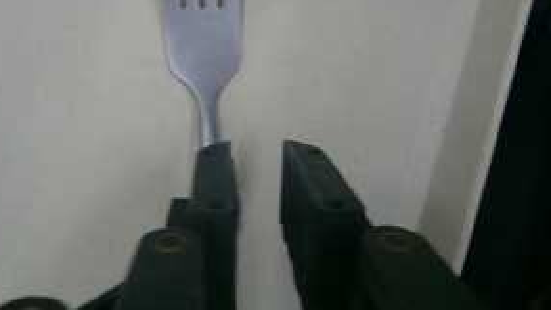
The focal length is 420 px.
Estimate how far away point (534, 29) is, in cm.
14.6
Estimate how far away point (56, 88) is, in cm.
12.9
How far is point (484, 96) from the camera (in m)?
0.13
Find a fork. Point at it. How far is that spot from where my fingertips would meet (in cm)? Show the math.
Where the fingertips would meet: at (259, 175), depth: about 11.4 cm
Fork: at (201, 10), depth: about 13.3 cm
Forward = object depth - fingertip depth = 13.3 - 11.4 = 1.9 cm
Right of the fingertips: about -1.7 cm
Down from the fingertips: about -5.1 cm
Distance = sqrt(forward^2 + right^2 + down^2) = sqrt(1.9^2 + (-1.7)^2 + (-5.1)^2) = 5.7 cm
